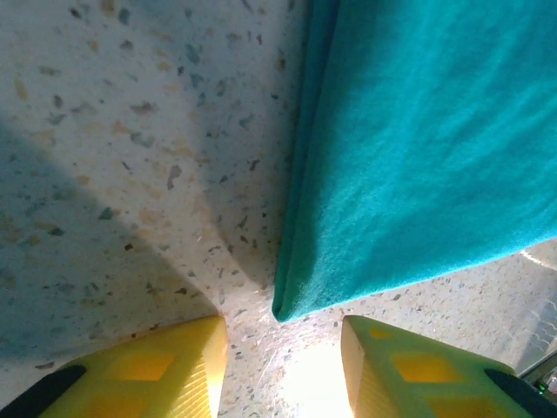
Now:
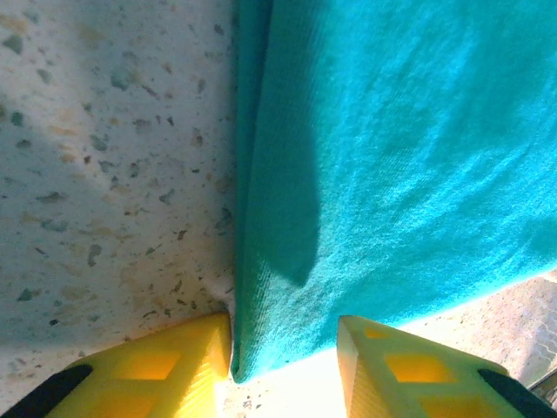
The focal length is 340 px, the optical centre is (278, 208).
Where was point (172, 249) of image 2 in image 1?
[242, 181]
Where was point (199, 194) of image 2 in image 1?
[273, 124]
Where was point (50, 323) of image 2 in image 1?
[124, 249]
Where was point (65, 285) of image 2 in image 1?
[142, 208]
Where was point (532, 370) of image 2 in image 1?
[532, 351]
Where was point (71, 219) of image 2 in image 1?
[156, 135]
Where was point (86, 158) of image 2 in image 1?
[178, 71]
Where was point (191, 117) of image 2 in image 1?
[276, 39]
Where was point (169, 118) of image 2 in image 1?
[257, 37]
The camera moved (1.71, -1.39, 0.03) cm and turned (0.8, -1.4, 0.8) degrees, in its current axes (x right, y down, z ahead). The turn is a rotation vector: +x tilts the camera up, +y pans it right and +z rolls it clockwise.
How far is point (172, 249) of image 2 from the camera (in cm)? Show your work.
Match in image 1: (242, 181)
Lens distortion: small
Corrected for the turn = (242, 181) rotated by (-0.8, 1.4, -0.8) degrees = (250, 186)
Disparity in x = 250 - 172 = 78 px
Pixels from centre = 250 - 278 = -28 px
Depth = (focal length * move right - pixels from centre * move ahead) / disparity = (340 * 1.71 - (-28) * 0.03) / 78 = (581.4 - (-0.84)) / 78 = 582.24 / 78 = 7.5 cm
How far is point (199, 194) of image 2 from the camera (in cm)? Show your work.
Match in image 1: (273, 124)
Lens distortion: small
Corrected for the turn = (273, 124) rotated by (-0.8, 1.4, -0.8) degrees = (280, 129)
Disparity in x = 280 - 199 = 81 px
Pixels from centre = 280 - 278 = 2 px
Depth = (focal length * move right - pixels from centre * move ahead) / disparity = (340 * 1.71 - 2 * 0.03) / 81 = (581.4 - 0.06) / 81 = 581.34 / 81 = 7.2 cm
